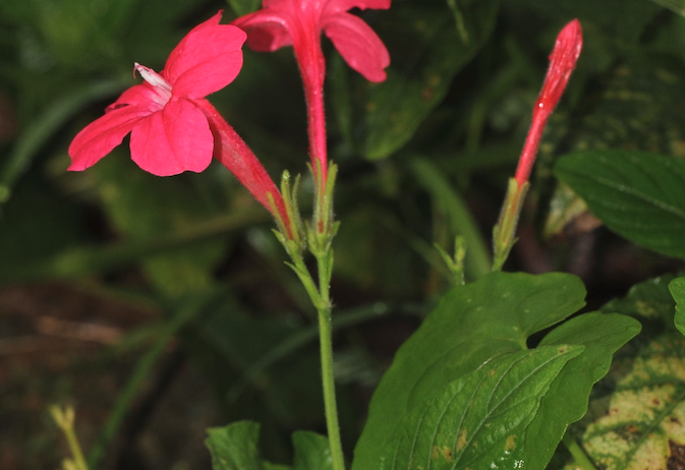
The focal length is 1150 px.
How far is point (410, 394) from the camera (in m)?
0.225
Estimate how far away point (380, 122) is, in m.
0.332
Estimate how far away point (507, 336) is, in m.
0.223
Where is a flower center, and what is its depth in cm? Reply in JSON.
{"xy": [157, 84], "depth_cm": 23.2}
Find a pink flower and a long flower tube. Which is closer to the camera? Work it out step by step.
Pink flower: pixel (182, 117), depth ≈ 21.7 cm
Long flower tube: pixel (533, 137), depth ≈ 24.1 cm
Comparison: 21.7 < 24.1
Closer: pink flower
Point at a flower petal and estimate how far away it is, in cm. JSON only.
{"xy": [173, 140], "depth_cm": 21.4}
